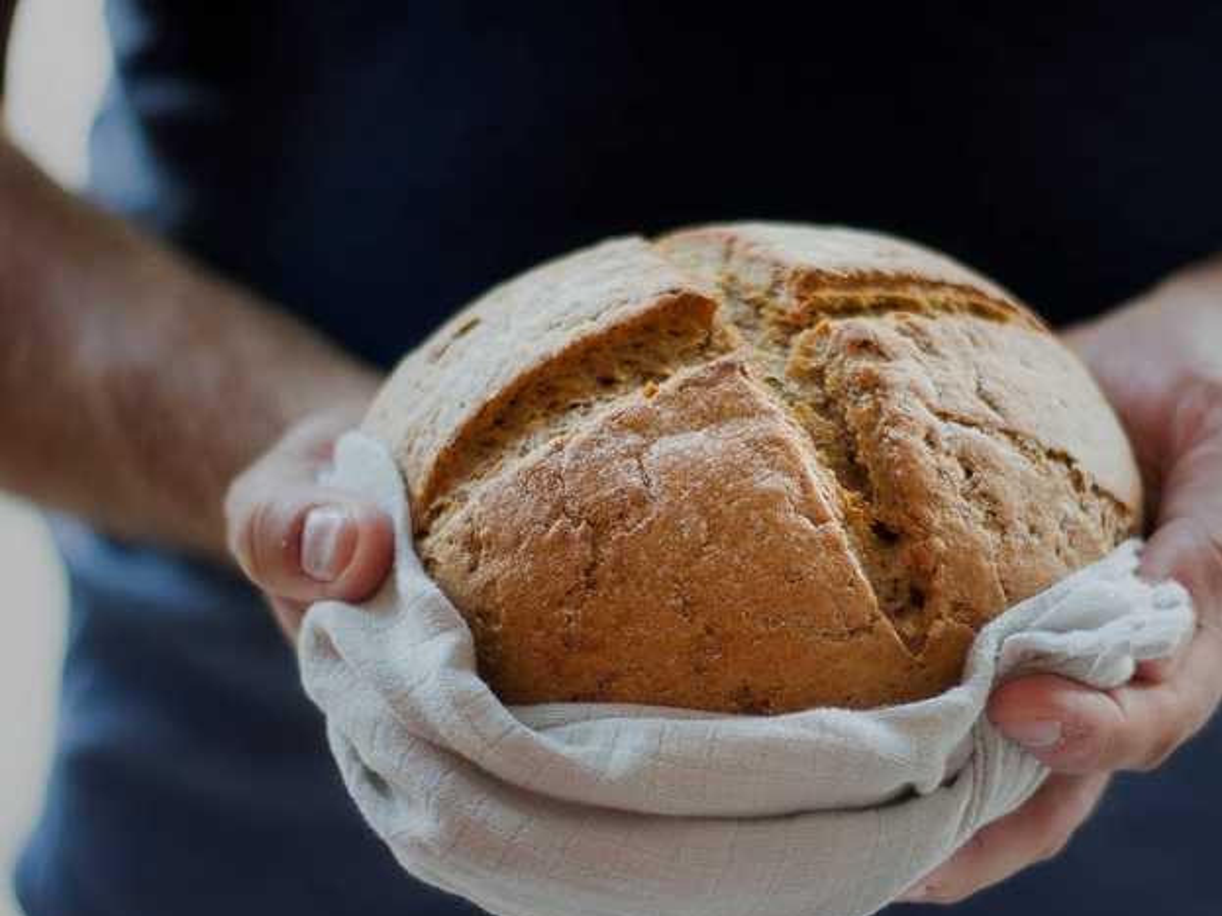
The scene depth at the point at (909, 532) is 72 centimetres.
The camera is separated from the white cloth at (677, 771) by 68 centimetres.
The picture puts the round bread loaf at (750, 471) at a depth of 71 centimetres.
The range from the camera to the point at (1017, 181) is 93 centimetres.
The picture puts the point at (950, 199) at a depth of 93 centimetres.
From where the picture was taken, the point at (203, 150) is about 97 centimetres away.
